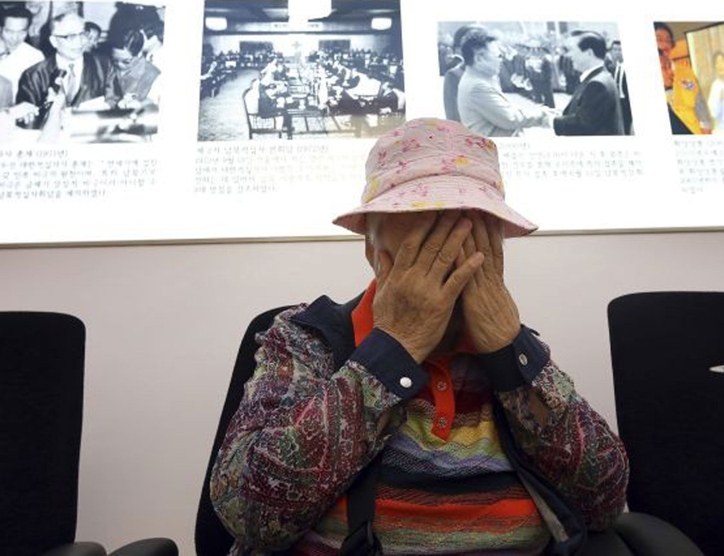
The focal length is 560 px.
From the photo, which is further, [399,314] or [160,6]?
[160,6]

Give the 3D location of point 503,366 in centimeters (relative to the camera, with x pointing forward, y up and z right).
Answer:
(72, -11, 18)

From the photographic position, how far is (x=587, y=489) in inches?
28.8

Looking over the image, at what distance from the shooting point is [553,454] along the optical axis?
715 millimetres

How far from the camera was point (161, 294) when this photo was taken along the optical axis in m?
1.34

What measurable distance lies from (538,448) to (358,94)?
1036mm

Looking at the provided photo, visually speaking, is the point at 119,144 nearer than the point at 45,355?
No

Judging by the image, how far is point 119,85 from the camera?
55.6 inches

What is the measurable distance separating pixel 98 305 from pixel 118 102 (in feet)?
1.68

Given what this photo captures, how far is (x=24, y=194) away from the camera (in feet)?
4.42

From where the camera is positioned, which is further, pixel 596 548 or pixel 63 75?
pixel 63 75

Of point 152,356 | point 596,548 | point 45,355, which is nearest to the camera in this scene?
point 596,548

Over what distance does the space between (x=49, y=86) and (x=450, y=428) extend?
131 centimetres

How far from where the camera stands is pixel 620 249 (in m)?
1.43

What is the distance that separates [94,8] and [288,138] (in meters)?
0.62

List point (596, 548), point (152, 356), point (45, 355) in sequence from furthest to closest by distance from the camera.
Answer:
1. point (152, 356)
2. point (45, 355)
3. point (596, 548)

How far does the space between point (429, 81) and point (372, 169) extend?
0.76 m

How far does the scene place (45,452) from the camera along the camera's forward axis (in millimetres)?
867

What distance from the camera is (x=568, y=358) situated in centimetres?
138

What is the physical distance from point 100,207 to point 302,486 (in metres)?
0.99

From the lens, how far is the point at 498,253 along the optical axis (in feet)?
2.49

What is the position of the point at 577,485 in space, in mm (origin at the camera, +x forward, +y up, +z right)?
(732, -271, 282)

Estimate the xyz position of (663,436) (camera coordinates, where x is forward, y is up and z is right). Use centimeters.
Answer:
(94, -27, 50)
